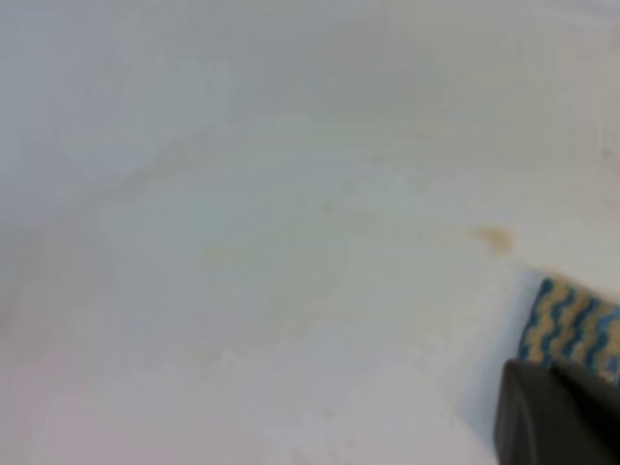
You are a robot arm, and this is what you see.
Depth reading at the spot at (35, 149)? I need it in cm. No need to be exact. 28 centimeters
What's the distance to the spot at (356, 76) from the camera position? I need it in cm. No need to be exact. 25 centimeters
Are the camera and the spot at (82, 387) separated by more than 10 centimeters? yes
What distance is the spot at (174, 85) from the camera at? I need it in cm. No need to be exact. 27 centimeters
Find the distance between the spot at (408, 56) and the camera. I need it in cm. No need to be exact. 25 centimeters
